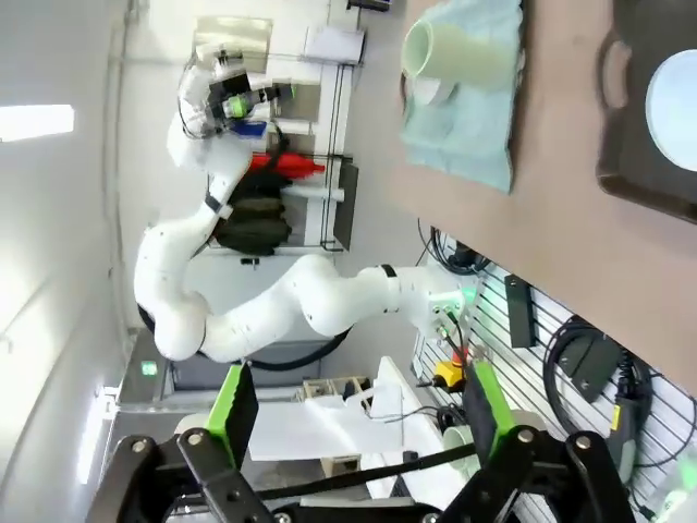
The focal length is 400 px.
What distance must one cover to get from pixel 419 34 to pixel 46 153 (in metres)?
2.868

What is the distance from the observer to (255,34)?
3.491 metres

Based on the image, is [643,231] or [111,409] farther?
[111,409]

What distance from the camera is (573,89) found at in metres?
0.429

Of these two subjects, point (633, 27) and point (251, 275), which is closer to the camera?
point (633, 27)

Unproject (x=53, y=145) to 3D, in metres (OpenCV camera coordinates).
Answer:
(-2.233, -0.937, 2.246)

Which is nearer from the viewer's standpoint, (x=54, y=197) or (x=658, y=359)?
(x=658, y=359)

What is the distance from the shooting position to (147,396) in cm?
354.9

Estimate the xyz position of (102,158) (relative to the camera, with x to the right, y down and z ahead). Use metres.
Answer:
(-2.491, -1.119, 3.283)

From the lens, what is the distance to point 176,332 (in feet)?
2.577

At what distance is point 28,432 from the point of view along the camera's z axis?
1743 millimetres

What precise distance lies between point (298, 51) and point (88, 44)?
2134 mm

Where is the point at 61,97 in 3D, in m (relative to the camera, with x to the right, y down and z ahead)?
(-2.224, -1.323, 2.221)

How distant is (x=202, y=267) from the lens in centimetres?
427.4

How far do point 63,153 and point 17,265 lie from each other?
3.501 feet

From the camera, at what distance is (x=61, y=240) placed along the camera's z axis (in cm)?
251.8

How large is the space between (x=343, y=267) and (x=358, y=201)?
0.813 metres

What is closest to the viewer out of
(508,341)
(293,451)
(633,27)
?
(633,27)

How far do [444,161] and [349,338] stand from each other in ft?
11.513

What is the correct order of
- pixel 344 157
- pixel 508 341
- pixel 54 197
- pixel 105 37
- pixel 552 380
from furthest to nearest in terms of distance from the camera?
pixel 344 157 → pixel 105 37 → pixel 54 197 → pixel 508 341 → pixel 552 380

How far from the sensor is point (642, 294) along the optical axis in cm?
35.4

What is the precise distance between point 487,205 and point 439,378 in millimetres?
439

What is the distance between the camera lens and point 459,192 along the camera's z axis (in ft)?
2.334
